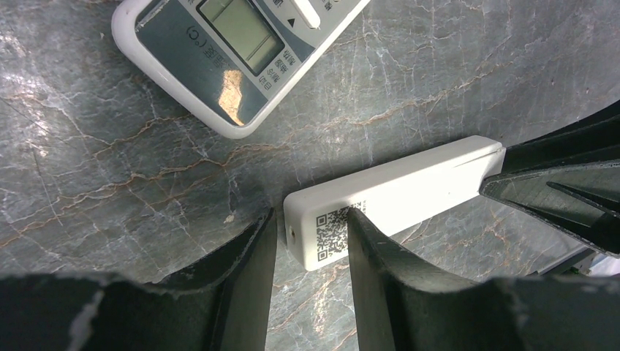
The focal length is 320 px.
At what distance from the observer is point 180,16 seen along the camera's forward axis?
9.1 cm

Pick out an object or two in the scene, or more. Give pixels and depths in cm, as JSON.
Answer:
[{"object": "slim remote", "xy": [417, 179], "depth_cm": 16.7}]

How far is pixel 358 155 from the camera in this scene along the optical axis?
169 mm

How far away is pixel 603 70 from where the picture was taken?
0.29 m

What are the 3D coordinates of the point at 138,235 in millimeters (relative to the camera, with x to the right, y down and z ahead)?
(-69, 23, 123)

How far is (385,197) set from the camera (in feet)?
0.52

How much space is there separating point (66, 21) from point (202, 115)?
45mm

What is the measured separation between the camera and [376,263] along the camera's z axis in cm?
8.5

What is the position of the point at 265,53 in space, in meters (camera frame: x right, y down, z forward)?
(-0.017, -0.042, 0.108)

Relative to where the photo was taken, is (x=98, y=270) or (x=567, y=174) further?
(x=567, y=174)

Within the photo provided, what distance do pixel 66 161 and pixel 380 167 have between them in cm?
13.5

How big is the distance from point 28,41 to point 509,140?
28.1 cm

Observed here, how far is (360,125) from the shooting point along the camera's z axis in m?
0.16

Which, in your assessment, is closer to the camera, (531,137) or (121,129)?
(121,129)

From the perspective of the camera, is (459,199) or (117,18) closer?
(117,18)

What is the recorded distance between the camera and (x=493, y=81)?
20.8cm

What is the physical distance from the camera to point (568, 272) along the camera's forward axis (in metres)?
0.44

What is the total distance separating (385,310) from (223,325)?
3.4 cm
